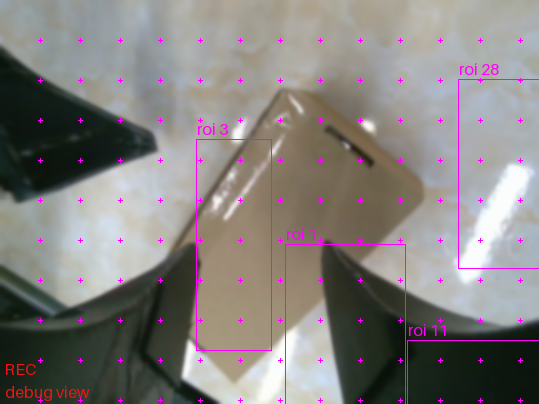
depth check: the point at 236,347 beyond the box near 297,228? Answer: Yep
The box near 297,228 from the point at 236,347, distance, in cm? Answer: Approximately 10.0 cm.
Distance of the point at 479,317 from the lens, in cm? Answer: Around 21.1 cm.
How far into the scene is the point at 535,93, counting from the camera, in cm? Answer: Its depth is about 17.4 cm.
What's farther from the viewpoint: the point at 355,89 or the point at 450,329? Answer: The point at 355,89, I'd say.
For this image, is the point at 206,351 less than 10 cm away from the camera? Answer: Nope
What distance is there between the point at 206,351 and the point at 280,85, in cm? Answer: The distance is about 19.2 cm.
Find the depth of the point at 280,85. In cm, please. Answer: It's 22.3 cm away.
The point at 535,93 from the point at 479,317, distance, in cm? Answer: About 13.7 cm.
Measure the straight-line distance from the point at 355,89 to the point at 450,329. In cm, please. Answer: My estimate is 17.3 cm.
